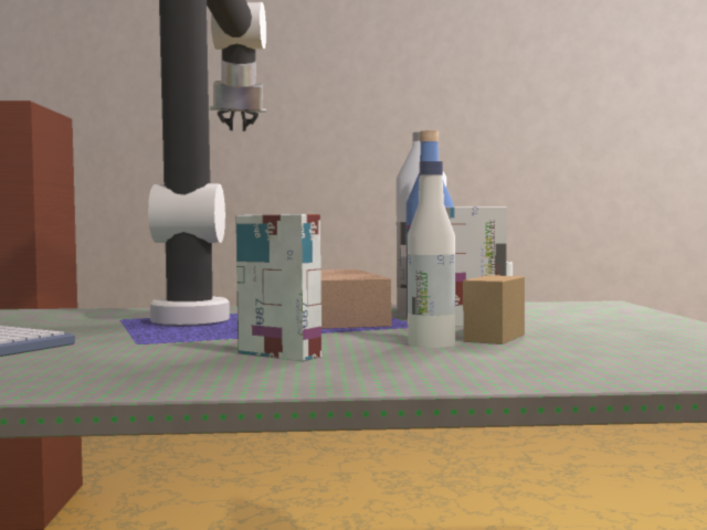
Depth of the bottle located at (431, 265) from the viewer? Round it.

38 in

In the actual world, the bottle located at (431, 265) is how far from the box located at (355, 299)? Round it.

8 in

depth of the box located at (355, 299)
Round it.

46 in

I'd like the distance from the camera to the spot at pixel (254, 87). Round it.

67 in

Assess if the spot at pixel (160, 221) is at a larger distance from the camera than the spot at pixel (310, 284). Reply YES or NO.

YES

If you measured from the camera, how much farther would the spot at pixel (365, 292) be than the spot at pixel (228, 370)? Round it.

13 in

What is the depth value of the spot at pixel (453, 271)? Round it.

39 in

From the camera, how far is the spot at pixel (70, 346)? Round it.

40 in

